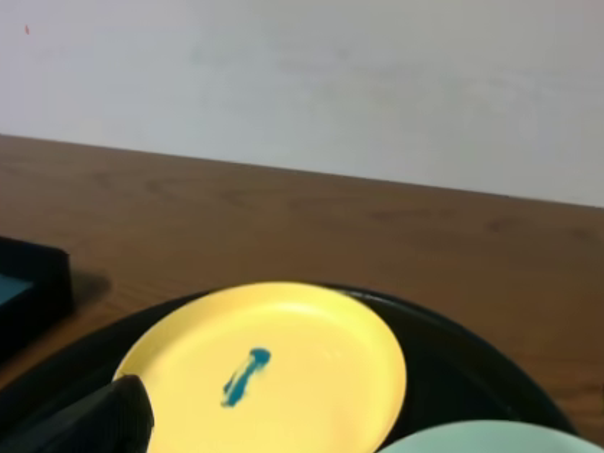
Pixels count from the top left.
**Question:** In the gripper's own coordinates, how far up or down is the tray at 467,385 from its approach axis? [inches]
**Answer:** Down: 6.1 in

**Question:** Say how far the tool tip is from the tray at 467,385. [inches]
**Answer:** 9.7 in

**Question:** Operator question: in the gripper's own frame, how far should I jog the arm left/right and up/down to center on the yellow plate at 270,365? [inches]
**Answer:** Left: 2.7 in, then down: 5.9 in

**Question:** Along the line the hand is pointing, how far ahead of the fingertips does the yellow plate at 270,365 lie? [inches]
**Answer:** 7.5 in

